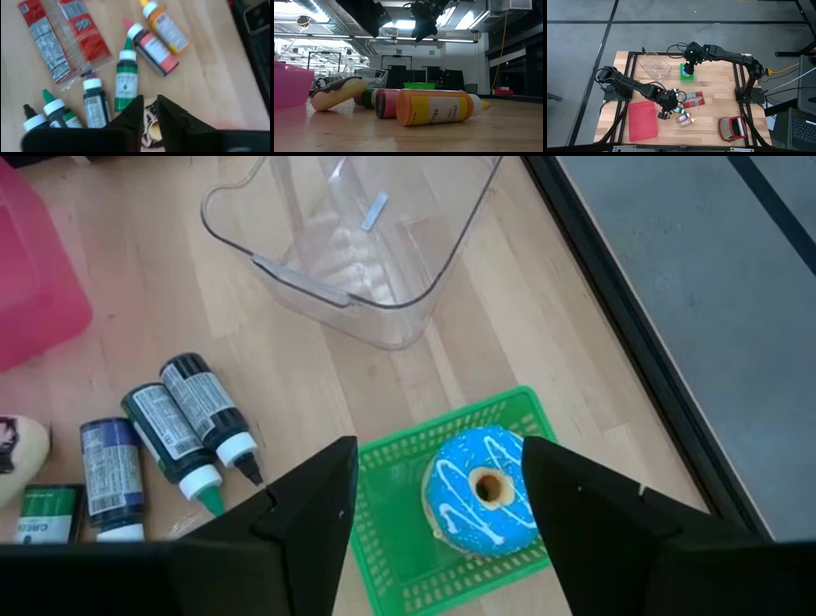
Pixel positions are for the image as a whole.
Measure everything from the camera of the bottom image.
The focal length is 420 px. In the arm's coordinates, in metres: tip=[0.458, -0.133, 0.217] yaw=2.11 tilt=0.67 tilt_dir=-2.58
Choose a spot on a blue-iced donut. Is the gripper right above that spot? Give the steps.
Blue-iced donut: pixel (482, 491)
Spot straight below the gripper: (427, 489)
Error right in the picture: about 0.037 m
Error up in the picture: about 0.000 m
Picture right, in the arm's axes = (cos(yaw), sin(yaw)) = (cos(2.11), sin(2.11)) = (-0.513, 0.858)
Picture up, in the arm's axes = (-sin(yaw), cos(yaw)) = (-0.858, -0.513)
Move = error right * picture right + error up * picture up = 0.037 * (-0.513, 0.858) + 0.000 * (-0.858, -0.513) = (-0.019, 0.032) m
New position = tip + move = (0.458, -0.133) + (-0.019, 0.032) = (0.439, -0.101) m
Distance to move = sqrt((-0.019)^2 + 0.032^2) = 0.037 m
Lined up (within 0.02 m)? 0.037 >= 0.02, so no
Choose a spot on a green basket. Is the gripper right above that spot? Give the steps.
Green basket: pixel (397, 538)
Spot straight below the gripper: (427, 489)
Error right in the picture: about -0.022 m
Error up in the picture: about -0.032 m
Picture right, in the arm's axes = (cos(yaw), sin(yaw)) = (cos(2.11), sin(2.11)) = (-0.513, 0.858)
Picture up, in the arm's axes = (-sin(yaw), cos(yaw)) = (-0.858, -0.513)
Move = error right * picture right + error up * picture up = -0.022 * (-0.513, 0.858) + (-0.032) * (-0.858, -0.513) = (0.039, -0.002) m
New position = tip + move = (0.458, -0.133) + (0.039, -0.002) = (0.497, -0.135) m
Distance to move = sqrt(0.039^2 + (-0.002)^2) = 0.039 m
Lined up (within 0.02 m)? 0.039 >= 0.02, so no
